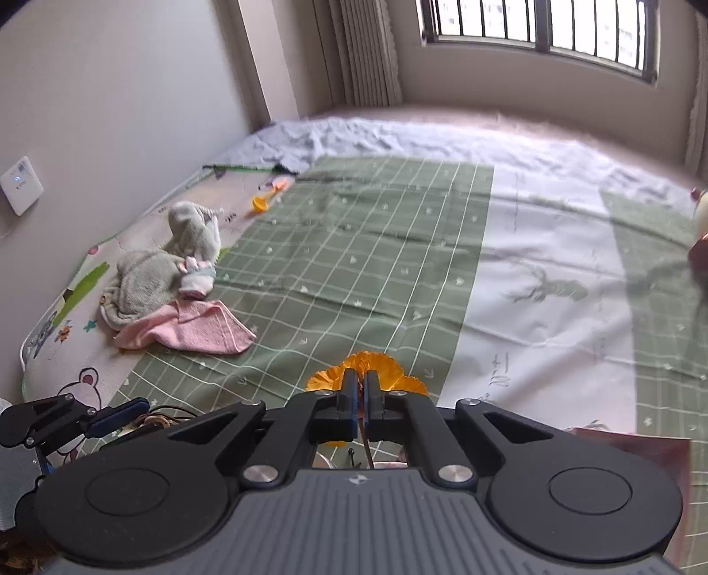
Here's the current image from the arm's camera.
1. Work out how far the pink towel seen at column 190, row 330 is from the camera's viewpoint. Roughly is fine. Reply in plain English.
The pink towel seen at column 190, row 330 appears at a camera distance of 21 inches.
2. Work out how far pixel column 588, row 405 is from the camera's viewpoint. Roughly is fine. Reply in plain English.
Pixel column 588, row 405 appears at a camera distance of 14 inches.
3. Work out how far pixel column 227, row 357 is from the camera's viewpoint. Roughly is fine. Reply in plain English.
Pixel column 227, row 357 appears at a camera distance of 20 inches.
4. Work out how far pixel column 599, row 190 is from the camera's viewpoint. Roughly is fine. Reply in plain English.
Pixel column 599, row 190 appears at a camera distance of 26 inches.
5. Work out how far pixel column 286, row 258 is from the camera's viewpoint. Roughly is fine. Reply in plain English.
Pixel column 286, row 258 appears at a camera distance of 26 inches.
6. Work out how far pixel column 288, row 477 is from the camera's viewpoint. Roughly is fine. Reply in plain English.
Pixel column 288, row 477 appears at a camera distance of 2 inches.
